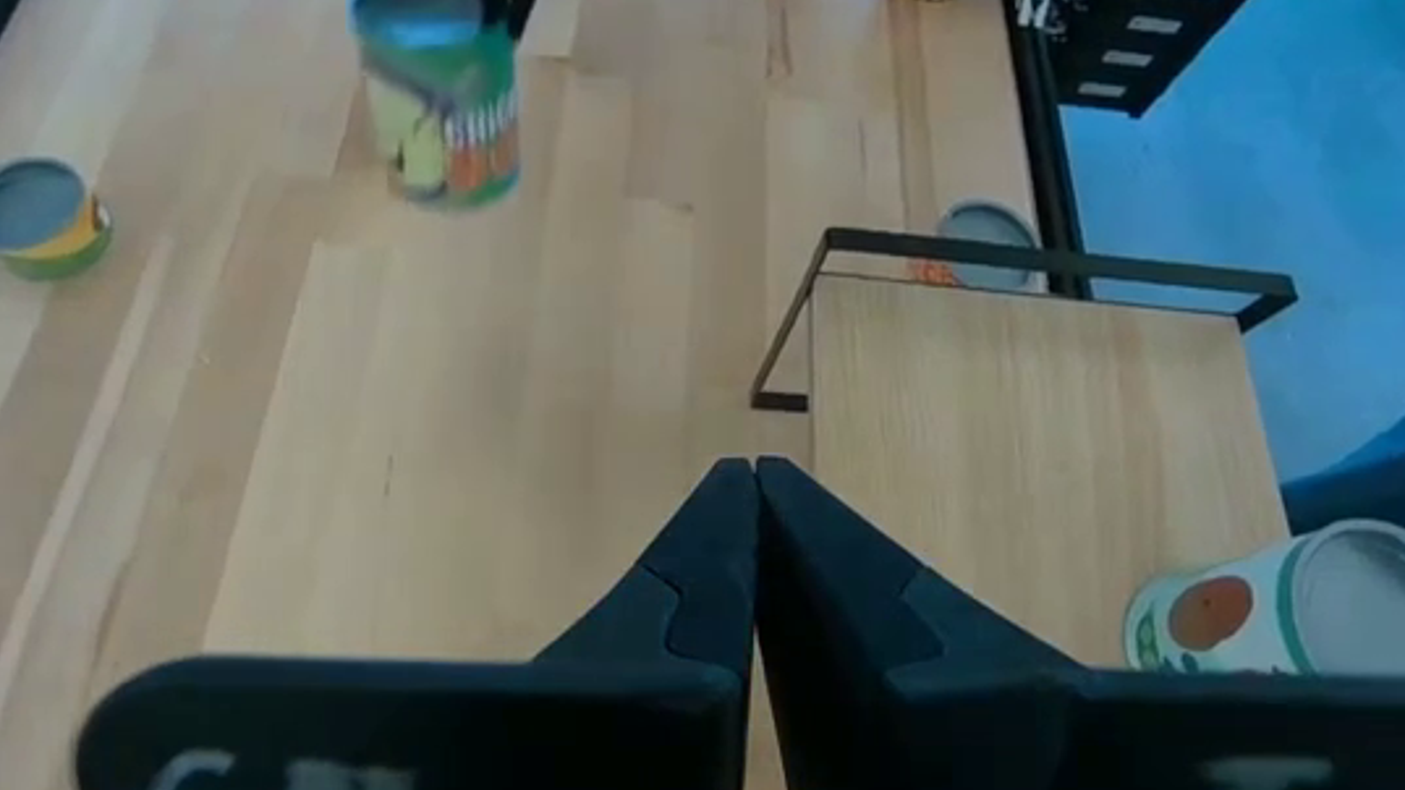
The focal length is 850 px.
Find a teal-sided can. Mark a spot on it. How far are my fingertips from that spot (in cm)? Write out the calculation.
Where the fingertips would meet: pixel (745, 494), depth ≈ 11.0 cm
Teal-sided can: pixel (435, 58), depth ≈ 32.7 cm
Ahead = object depth − fingertip depth = 32.7 − 11.0 = 21.7 cm
Right of the fingertips ≈ -10.0 cm
Down from the fingertips ≈ -13.1 cm
Straight-line distance = √(ahead² + right² + down²) = √(21.7² + (-10.0)² + (-13.1)²) = 27.2 cm
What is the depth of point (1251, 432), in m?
0.357
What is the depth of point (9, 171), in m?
0.490
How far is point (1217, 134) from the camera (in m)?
1.762
